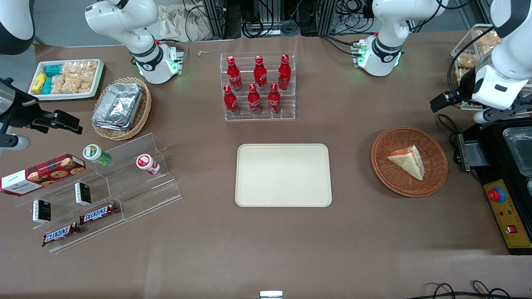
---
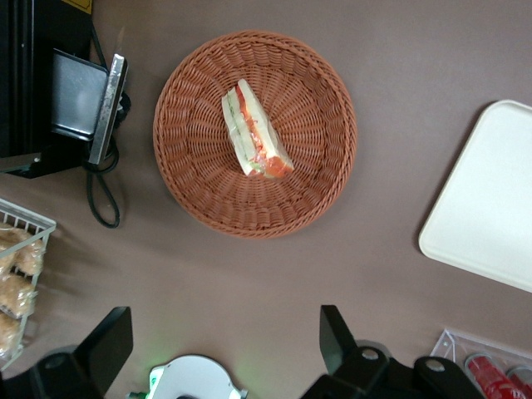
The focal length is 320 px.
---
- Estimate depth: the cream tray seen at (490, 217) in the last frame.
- I'd say 523 millimeters.
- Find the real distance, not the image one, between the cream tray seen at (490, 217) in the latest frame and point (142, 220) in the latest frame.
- Approximately 588 millimeters.
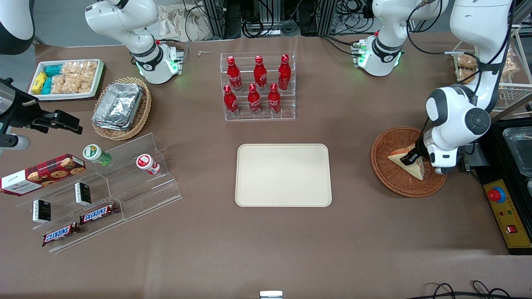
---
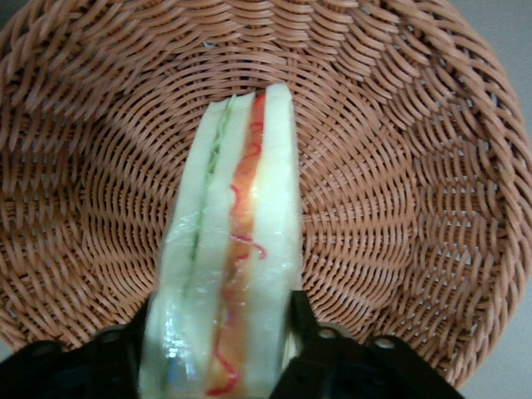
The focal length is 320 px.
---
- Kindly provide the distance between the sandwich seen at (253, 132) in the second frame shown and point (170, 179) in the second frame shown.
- 159 millimeters or so.
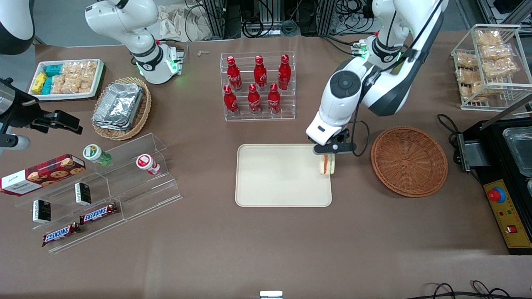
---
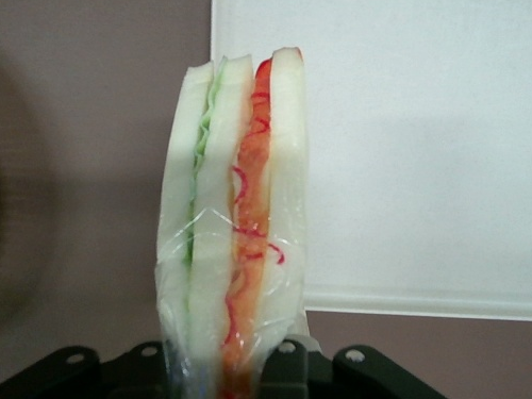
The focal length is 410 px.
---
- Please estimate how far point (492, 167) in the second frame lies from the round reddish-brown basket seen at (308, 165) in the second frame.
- About 288 millimeters, straight-line.
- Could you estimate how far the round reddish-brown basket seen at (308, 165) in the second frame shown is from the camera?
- Looks like 507 millimeters.
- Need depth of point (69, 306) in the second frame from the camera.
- It's about 632 millimeters away.
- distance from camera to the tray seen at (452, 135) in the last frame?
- Close to 311 millimeters.
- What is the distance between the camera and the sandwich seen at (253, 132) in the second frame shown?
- It's about 411 millimeters away.
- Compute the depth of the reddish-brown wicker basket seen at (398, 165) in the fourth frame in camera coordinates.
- It's roughly 189 millimeters from the lens.
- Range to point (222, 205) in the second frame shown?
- 528 millimeters or so.
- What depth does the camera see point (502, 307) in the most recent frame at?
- Point (502, 307) in the most recent frame sits about 337 millimeters away.
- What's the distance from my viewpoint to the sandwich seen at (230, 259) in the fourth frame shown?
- Looks like 132 millimeters.
